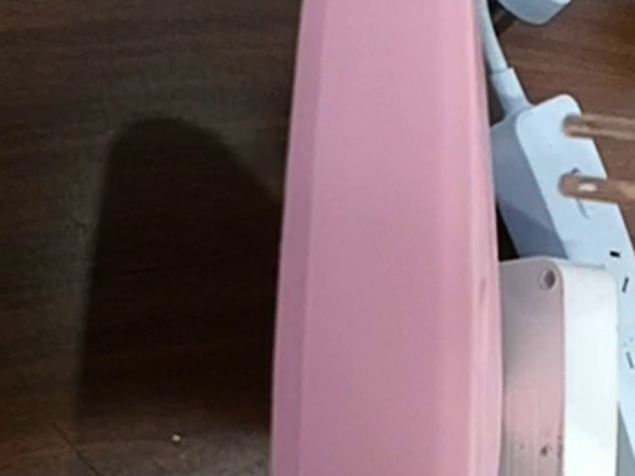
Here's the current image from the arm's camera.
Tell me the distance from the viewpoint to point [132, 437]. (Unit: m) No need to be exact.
Maybe 0.16 meters.
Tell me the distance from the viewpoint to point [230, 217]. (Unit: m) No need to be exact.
Maybe 0.18 meters.
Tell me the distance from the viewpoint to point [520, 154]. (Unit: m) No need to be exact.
Maybe 0.21 meters.
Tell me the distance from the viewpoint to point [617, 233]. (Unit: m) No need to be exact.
Maybe 0.22 meters.
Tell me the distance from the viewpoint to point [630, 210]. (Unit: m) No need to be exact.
Maybe 0.27 meters.
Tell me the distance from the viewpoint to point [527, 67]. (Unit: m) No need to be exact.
Maybe 0.25 meters.
